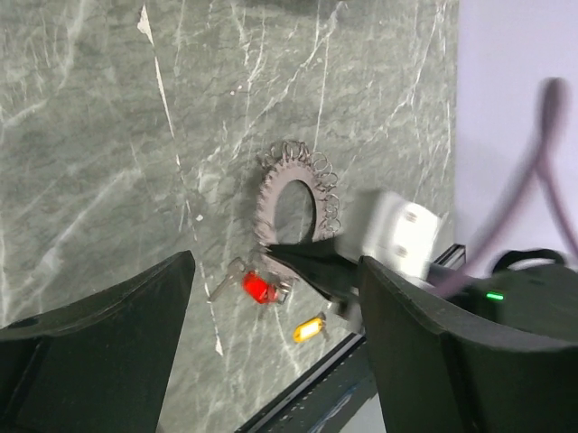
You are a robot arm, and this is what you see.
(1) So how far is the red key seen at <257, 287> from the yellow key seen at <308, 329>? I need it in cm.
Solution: I'd say 12.3 cm.
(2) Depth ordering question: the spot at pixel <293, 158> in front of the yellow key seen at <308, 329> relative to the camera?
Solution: Yes
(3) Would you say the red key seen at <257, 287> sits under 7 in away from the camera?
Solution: No
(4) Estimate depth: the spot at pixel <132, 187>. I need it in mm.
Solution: 281 mm, roughly.
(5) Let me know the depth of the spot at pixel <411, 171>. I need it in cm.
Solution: 59.9 cm or so.
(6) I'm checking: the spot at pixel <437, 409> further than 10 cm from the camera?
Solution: No
